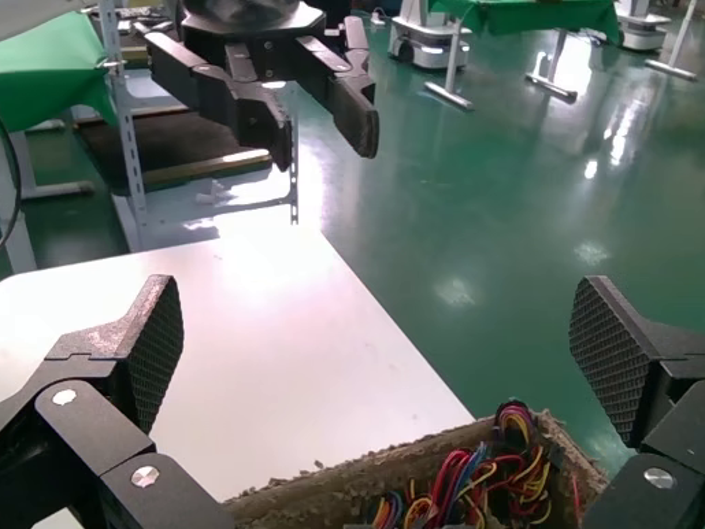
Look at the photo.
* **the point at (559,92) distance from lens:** 3.73 m
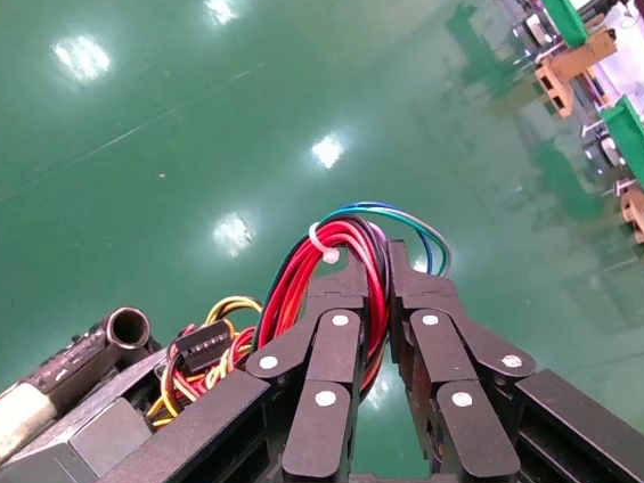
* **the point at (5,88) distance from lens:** 1.29 m
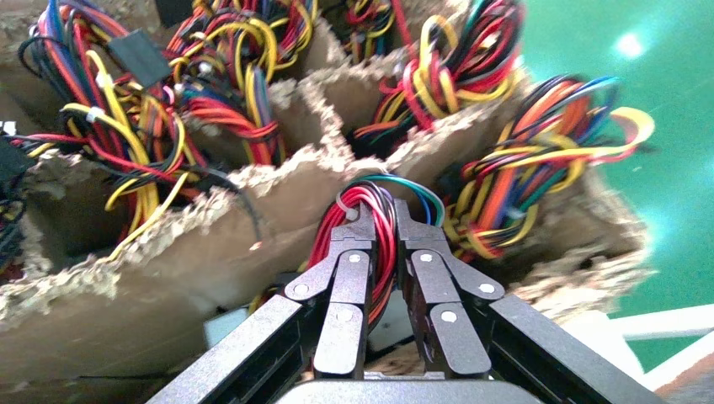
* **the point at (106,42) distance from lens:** 0.16 m
